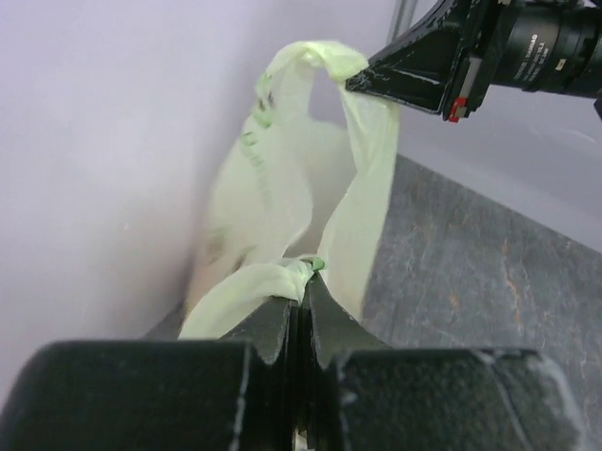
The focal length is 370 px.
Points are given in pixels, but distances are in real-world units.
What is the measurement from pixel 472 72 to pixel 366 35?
0.429 m

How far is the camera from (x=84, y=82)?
0.286m

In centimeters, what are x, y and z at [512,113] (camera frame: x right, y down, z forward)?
(37.8, -20.0, 65.6)

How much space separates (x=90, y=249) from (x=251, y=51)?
27.4 centimetres

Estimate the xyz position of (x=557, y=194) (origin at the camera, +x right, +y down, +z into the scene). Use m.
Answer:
(0.484, -0.058, 0.691)

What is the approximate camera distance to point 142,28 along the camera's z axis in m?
0.303

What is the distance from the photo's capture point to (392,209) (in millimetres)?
706

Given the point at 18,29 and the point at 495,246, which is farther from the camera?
the point at 495,246

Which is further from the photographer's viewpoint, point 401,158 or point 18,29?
point 401,158

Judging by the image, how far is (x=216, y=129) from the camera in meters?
0.441

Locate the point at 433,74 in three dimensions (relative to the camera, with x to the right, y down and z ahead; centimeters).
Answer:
(10.1, -11.4, 28.0)

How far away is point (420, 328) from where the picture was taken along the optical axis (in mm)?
556

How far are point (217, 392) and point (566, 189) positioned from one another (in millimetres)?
816

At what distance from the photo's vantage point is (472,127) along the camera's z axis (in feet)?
2.343

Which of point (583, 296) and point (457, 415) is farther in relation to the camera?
point (583, 296)

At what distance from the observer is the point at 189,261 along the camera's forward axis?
1.740 feet

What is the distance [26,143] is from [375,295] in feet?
1.571

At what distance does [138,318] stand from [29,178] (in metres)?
0.264

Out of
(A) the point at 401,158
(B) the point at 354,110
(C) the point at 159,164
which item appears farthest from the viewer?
(A) the point at 401,158

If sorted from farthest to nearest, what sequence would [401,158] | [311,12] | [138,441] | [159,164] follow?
[401,158] > [311,12] > [159,164] > [138,441]

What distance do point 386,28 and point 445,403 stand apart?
759 millimetres

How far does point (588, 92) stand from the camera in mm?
253

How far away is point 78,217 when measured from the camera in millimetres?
343
